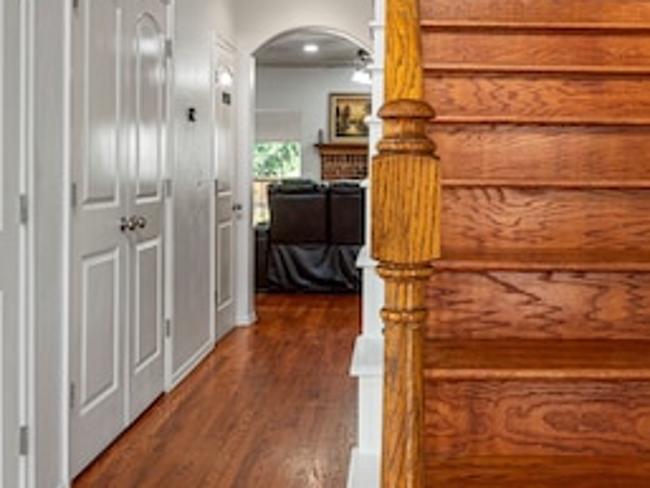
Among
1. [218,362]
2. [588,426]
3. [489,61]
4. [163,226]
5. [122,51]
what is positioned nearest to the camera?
[588,426]

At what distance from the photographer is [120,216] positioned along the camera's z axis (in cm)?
334

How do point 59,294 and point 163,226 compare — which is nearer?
point 59,294

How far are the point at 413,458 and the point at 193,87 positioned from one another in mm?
3688

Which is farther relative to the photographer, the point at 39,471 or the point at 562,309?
the point at 39,471

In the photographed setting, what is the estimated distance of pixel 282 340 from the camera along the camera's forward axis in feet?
17.3

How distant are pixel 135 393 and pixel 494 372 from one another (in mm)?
2430

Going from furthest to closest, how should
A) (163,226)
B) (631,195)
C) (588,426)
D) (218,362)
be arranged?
(218,362)
(163,226)
(631,195)
(588,426)

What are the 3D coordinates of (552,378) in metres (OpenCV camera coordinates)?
(0.43, 0.25, 1.52)

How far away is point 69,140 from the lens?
276 cm

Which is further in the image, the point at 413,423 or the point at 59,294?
the point at 59,294

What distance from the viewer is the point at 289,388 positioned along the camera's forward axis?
414 cm

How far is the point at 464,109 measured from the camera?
238 centimetres

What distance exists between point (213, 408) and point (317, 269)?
10.6 ft

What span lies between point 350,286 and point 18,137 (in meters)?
4.81

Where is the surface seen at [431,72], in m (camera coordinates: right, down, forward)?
(0.32, -0.51, 2.34)

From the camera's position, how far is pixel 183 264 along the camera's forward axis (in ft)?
14.1

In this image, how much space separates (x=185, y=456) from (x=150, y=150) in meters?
1.34

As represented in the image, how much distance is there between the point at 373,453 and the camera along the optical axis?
1.58 m

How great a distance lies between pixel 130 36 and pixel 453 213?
191 cm

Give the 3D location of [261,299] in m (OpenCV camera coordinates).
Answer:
(-0.50, 0.44, 6.82)

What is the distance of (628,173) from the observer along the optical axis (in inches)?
87.3

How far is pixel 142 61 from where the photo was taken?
11.7 ft
